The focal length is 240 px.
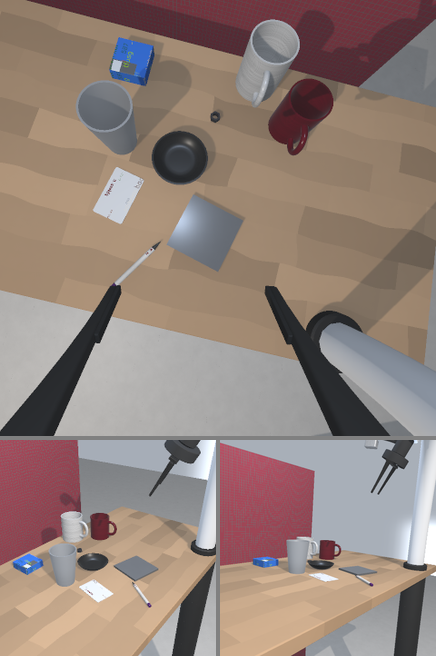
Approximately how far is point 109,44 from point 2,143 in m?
0.262

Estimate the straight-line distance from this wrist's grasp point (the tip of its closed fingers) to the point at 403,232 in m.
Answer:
0.477

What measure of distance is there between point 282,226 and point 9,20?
622mm

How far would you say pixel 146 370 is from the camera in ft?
3.823

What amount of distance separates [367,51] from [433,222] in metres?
0.535

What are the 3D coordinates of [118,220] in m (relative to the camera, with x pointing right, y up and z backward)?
(-0.169, -0.005, -0.377)

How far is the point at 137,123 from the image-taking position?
15.89 inches

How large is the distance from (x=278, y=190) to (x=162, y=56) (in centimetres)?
32.7

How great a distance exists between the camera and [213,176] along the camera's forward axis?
416 millimetres

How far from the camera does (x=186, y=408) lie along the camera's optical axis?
1180mm

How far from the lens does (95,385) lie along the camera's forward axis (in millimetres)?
1112

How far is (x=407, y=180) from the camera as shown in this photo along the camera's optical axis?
481mm

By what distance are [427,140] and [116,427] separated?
160.4 cm

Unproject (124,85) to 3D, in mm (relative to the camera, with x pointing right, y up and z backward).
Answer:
(-171, 240, -408)

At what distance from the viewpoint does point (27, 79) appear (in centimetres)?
37.8

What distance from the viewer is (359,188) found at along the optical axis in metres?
0.462

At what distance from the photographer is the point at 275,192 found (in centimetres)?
43.3

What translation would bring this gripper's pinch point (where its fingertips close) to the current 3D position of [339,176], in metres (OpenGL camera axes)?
(0.229, 0.114, -0.329)

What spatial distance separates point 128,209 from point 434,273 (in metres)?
1.809

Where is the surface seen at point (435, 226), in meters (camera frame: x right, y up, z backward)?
(0.385, -0.015, -0.478)
